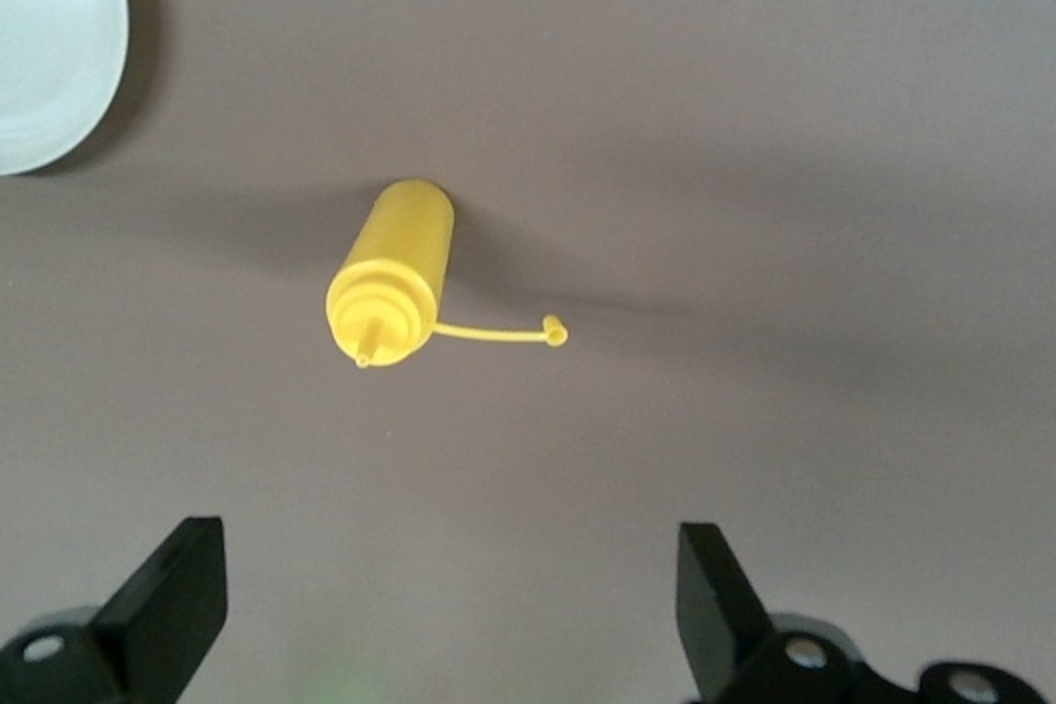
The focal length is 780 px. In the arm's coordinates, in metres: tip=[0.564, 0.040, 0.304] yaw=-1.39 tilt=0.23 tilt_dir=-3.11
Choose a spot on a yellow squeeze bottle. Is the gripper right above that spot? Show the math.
Yellow squeeze bottle: pixel (387, 289)
Spot straight below the gripper: (502, 182)
Offset right in the picture ~ -0.043 m
Offset up in the picture ~ -0.008 m
Picture right, in the arm's axes = (cos(yaw), sin(yaw)) = (cos(-1.39), sin(-1.39)) = (0.180, -0.984)
Picture up, in the arm's axes = (-sin(yaw), cos(yaw)) = (0.984, 0.180)
Move = offset right * picture right + offset up * picture up = -0.043 * (0.180, -0.984) + (-0.008) * (0.984, 0.180) = (-0.016, 0.041) m
New position = tip + move = (0.564, 0.040) + (-0.016, 0.041) = (0.548, 0.081) m
Distance to move = sqrt((-0.016)**2 + 0.041**2) = 0.044 m
Lined up (within 0.02 m)? 0.044 >= 0.02, so no
